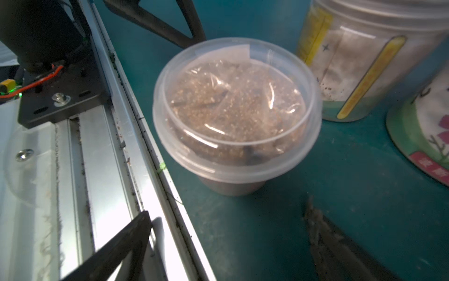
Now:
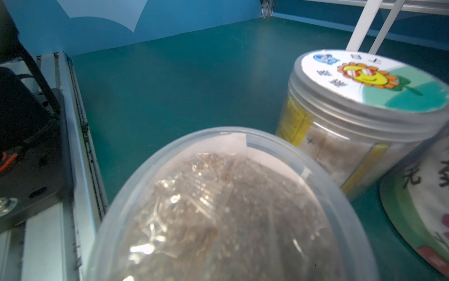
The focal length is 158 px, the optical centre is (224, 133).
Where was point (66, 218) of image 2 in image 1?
[108, 117]
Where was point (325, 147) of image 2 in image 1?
[339, 50]
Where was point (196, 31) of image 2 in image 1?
out of view
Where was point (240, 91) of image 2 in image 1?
[259, 28]
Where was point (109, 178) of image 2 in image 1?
[138, 92]
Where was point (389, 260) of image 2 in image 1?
[380, 161]
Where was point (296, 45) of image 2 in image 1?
out of view
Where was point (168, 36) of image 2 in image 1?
out of view
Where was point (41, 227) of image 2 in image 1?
[91, 120]
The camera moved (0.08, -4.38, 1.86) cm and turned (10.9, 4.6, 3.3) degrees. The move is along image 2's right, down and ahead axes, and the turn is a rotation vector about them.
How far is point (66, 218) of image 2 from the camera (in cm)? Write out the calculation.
Match in image 1: (108, 117)
Lens distortion: small, but non-square pixels can throw off triangulation
Depth ~ 12.6 cm
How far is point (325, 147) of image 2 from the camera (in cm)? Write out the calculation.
Match in image 1: (339, 50)
Lens distortion: small, but non-square pixels can throw off triangulation
Depth ~ 10.4 cm
